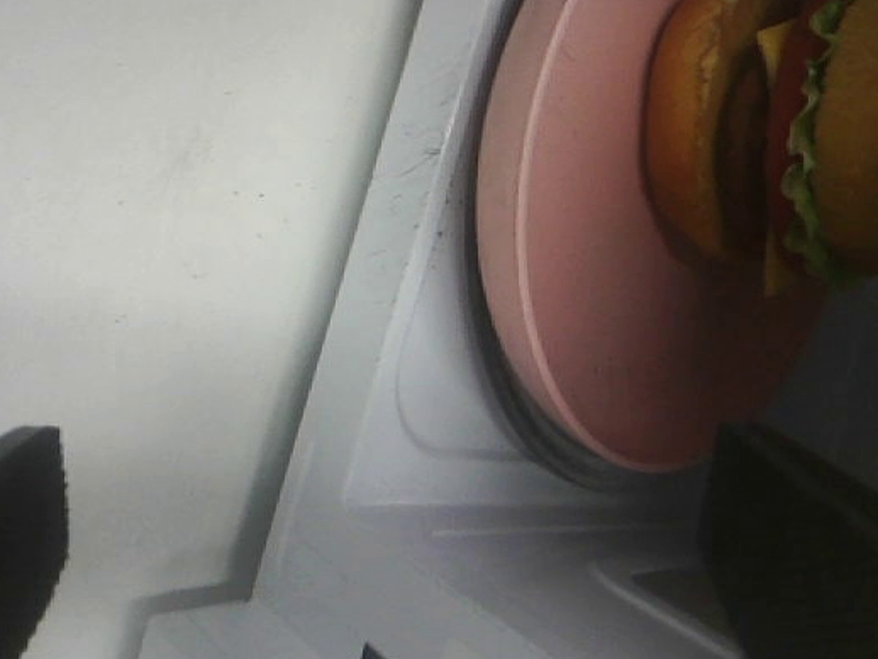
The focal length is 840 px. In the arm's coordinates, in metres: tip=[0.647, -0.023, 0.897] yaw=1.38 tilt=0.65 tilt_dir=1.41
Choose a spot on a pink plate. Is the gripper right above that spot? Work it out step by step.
Pink plate: pixel (641, 346)
Going straight down, the gripper lands at: (48, 233)
Offset right in the picture ≈ 0.181 m
Offset up in the picture ≈ -0.059 m
Picture right, in the arm's axes = (cos(yaw), sin(yaw)) = (cos(1.38), sin(1.38)) = (0.190, 0.982)
Picture up, in the arm's axes = (-sin(yaw), cos(yaw)) = (-0.982, 0.190)
Move = offset right × picture right + offset up × picture up = 0.181 × (0.190, 0.982) + (-0.059) × (-0.982, 0.190) = (0.092, 0.167) m
New position = tip + move = (0.647, -0.023) + (0.092, 0.167) = (0.739, 0.144) m
Length of the move = √(0.092² + 0.167²) = 0.191 m
Lined up (within 0.02 m)? 0.191 ≥ 0.02, so no
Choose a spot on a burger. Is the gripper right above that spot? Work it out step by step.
Burger: pixel (787, 117)
Going straight down, the gripper lands at: (48, 233)
Offset right in the picture ≈ 0.178 m
Offset up in the picture ≈ 0.029 m
Picture right, in the arm's axes = (cos(yaw), sin(yaw)) = (cos(1.38), sin(1.38)) = (0.190, 0.982)
Picture up, in the arm's axes = (-sin(yaw), cos(yaw)) = (-0.982, 0.190)
Move = offset right × picture right + offset up × picture up = 0.178 × (0.190, 0.982) + 0.029 × (-0.982, 0.190) = (0.005, 0.180) m
New position = tip + move = (0.647, -0.023) + (0.005, 0.180) = (0.652, 0.157) m
Length of the move = √(0.005² + 0.180²) = 0.180 m
Lined up (within 0.02 m)? 0.180 ≥ 0.02, so no
